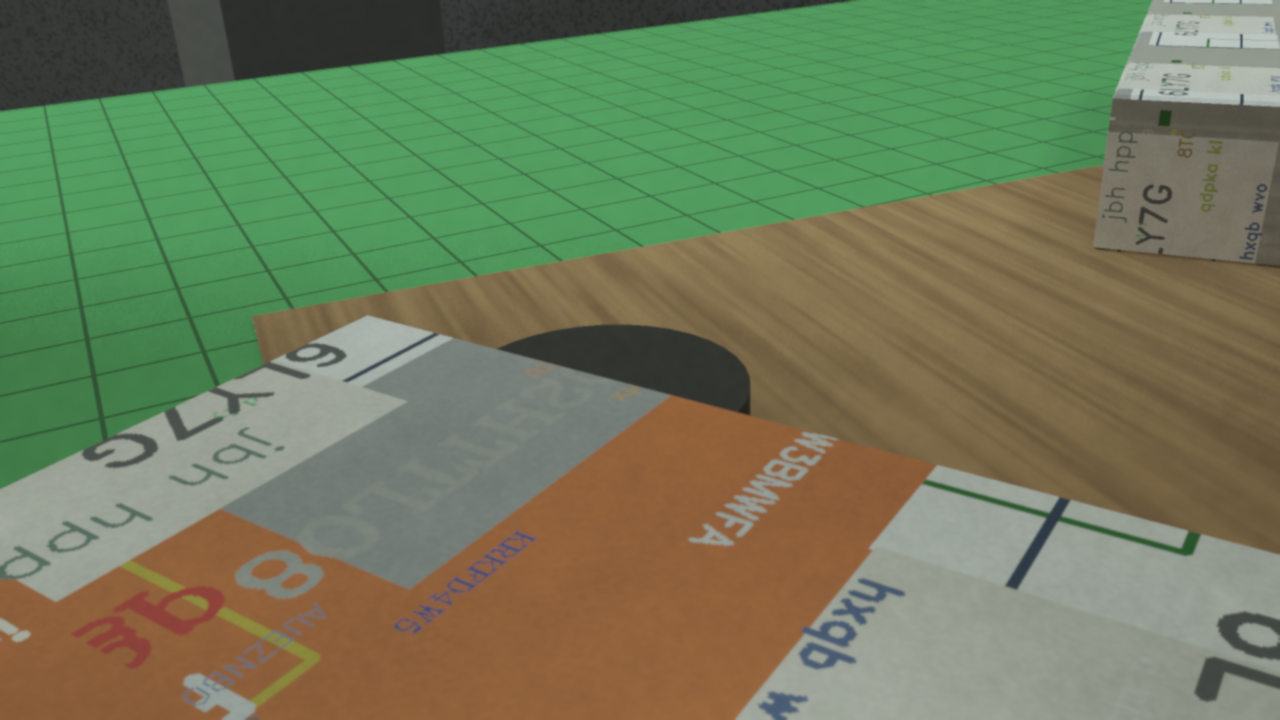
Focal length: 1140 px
- distance from camera to point (626,697): 3.6 in
- distance camera to point (1011,443): 7.6 in
- real distance point (999,138) to point (504,410): 11.0 in
- range point (615,455) to point (626,697): 1.5 in
- point (999,138) z-depth: 14.7 in
- lens-to-point (504,410) distance: 5.4 in
- nearer the camera, point (525,593) or point (615,455): point (525,593)
